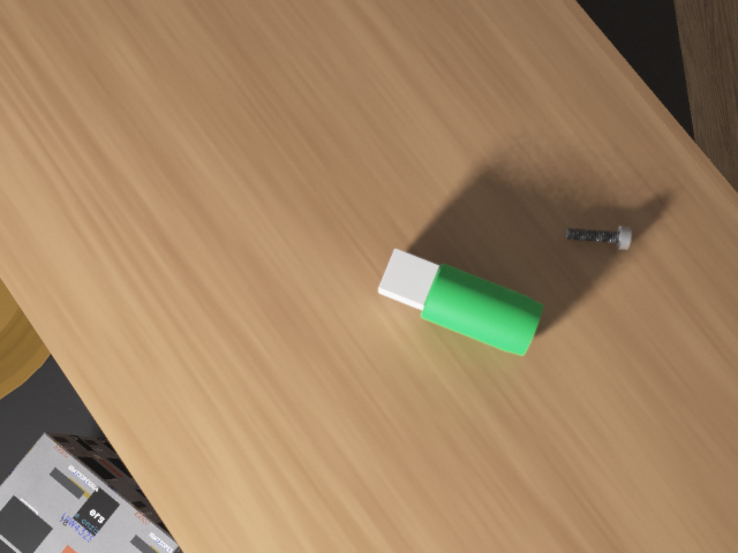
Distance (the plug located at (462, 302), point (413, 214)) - 0.040 metres
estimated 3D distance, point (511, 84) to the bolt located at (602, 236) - 0.061 metres
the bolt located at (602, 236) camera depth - 0.313 metres
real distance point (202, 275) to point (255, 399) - 0.044 metres
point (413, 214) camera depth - 0.321 metres
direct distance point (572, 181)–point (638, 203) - 0.023 metres
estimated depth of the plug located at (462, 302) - 0.295 metres
